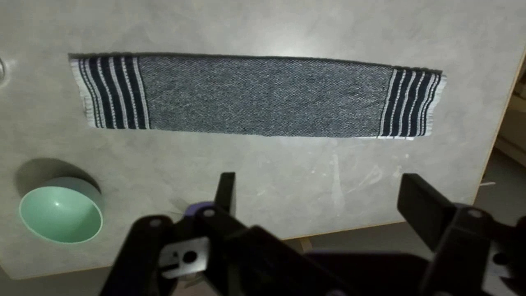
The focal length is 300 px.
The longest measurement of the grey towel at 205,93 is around 27.0in.
